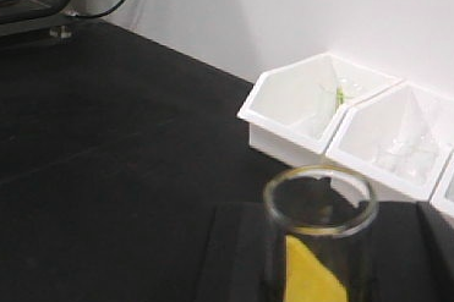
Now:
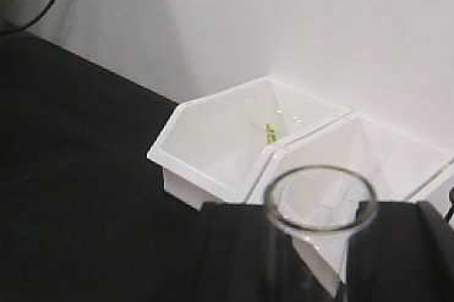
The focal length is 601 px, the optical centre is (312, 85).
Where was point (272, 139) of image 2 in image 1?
[341, 101]
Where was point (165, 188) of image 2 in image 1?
[250, 143]
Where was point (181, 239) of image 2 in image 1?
hidden
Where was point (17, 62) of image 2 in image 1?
[100, 44]
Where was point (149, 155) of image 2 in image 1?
[240, 115]
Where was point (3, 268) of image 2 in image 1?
[140, 197]
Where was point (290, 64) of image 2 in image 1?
[348, 41]
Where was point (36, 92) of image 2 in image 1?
[123, 68]
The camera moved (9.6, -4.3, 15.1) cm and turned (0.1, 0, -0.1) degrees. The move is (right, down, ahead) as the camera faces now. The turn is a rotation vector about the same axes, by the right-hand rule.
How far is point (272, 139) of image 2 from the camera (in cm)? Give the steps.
Same point in image 1: (341, 101)
Lens distortion: small
With the camera's turn undone = (341, 101) rotated by (-0.1, 0, 0.1) degrees = (341, 102)
Disparity in x = 341 - 272 = 69 px
Pixels from centre = 341 - 312 = 29 px
Depth = (focal length * move right - pixels from centre * move ahead) / disparity = (601 * 9.6 - 29 * 15.1) / 69 = (5769.6 - 437.9) / 69 = 5331.7 / 69 = 77.3 cm
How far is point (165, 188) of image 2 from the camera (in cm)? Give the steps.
Same point in image 1: (250, 143)
Lens distortion: small
With the camera's turn undone = (250, 143) rotated by (-0.1, 0, 0.1) degrees = (250, 144)
Disparity in x = 250 - 165 = 85 px
Pixels from centre = 250 - 312 = -62 px
Depth = (focal length * move right - pixels from centre * move ahead) / disparity = (601 * 9.6 - (-62) * 15.1) / 85 = (5769.6 - (-936.2)) / 85 = 6705.8 / 85 = 78.9 cm
